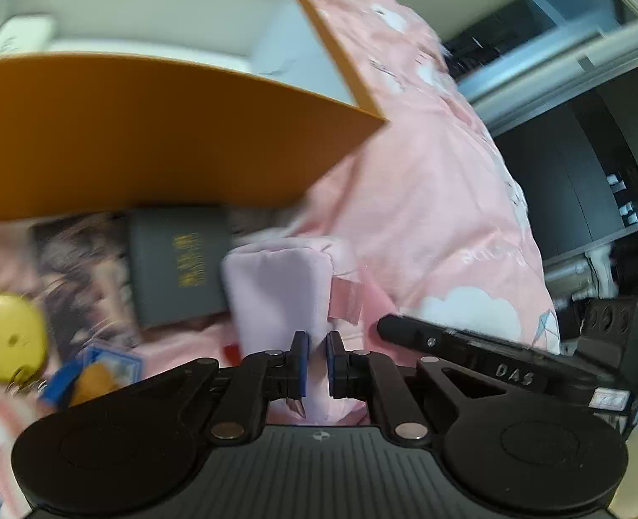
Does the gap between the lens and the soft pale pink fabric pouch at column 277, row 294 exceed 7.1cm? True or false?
True
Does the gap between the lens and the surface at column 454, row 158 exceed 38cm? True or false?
False
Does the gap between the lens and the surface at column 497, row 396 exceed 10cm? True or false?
False
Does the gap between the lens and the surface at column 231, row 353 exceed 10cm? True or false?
True
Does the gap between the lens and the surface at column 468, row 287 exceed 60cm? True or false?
False
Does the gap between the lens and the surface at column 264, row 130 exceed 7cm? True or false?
True
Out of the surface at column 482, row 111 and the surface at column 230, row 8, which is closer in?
surface at column 230, row 8
